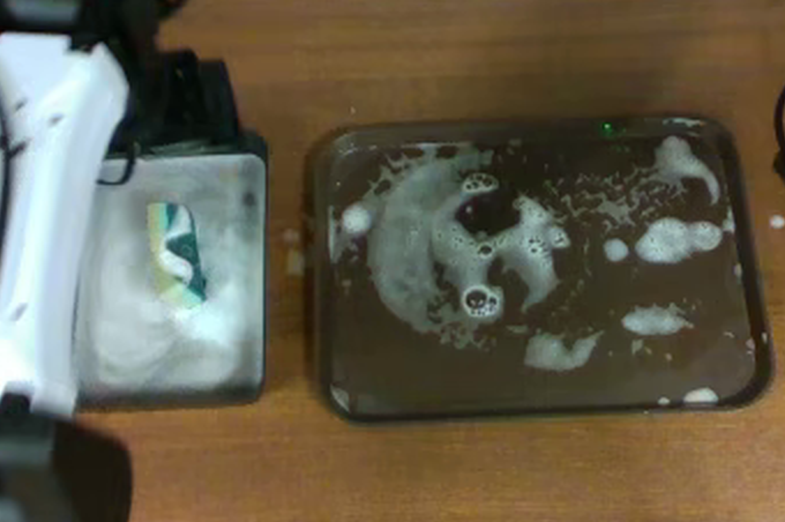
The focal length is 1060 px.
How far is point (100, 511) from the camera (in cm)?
50.7
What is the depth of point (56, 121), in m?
0.495
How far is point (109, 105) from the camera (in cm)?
53.2
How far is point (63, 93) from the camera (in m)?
0.498
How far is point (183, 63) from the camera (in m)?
0.706
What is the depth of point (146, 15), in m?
0.556
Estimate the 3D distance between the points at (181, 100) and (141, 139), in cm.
4.0
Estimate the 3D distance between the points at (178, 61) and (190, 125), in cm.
4.5
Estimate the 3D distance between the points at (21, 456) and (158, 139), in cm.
30.0
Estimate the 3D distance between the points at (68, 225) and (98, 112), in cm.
6.1
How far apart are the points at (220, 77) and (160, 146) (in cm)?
7.4
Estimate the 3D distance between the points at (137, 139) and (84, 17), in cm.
17.6
